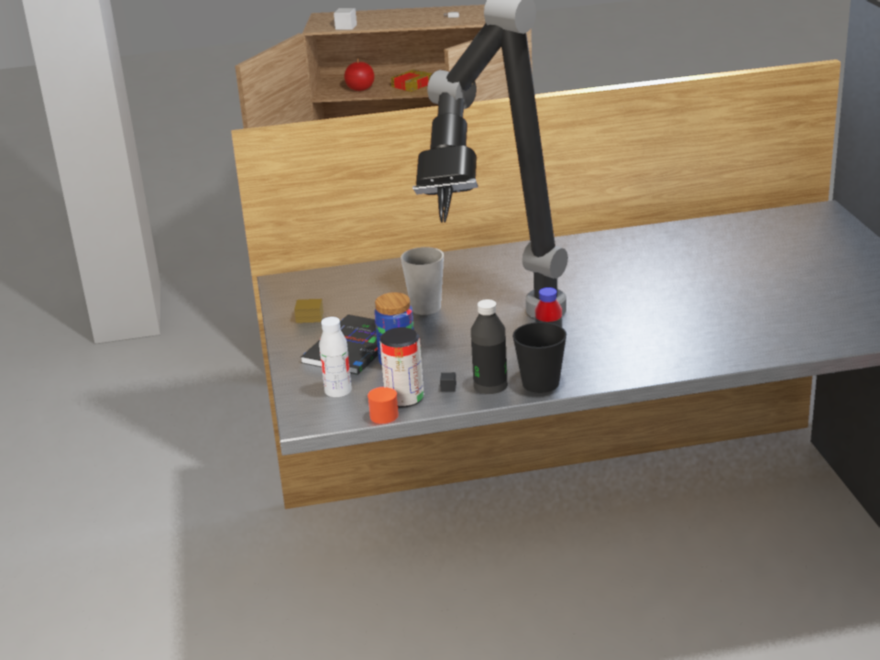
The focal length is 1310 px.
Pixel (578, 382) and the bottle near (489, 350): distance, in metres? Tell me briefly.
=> roughly 0.18 m
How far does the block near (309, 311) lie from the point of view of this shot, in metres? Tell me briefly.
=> 2.50 m or so.
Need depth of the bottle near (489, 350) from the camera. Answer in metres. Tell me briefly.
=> That's 2.20 m.
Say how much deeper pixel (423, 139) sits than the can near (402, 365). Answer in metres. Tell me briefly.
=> Around 0.53 m deeper.
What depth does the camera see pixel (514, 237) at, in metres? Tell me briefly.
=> Pixel (514, 237) sits about 2.85 m away.
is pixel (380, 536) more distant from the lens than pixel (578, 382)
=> Yes
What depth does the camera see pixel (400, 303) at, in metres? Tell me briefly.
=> Roughly 2.28 m.
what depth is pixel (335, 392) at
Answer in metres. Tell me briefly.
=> The camera is 2.26 m from pixel (335, 392).
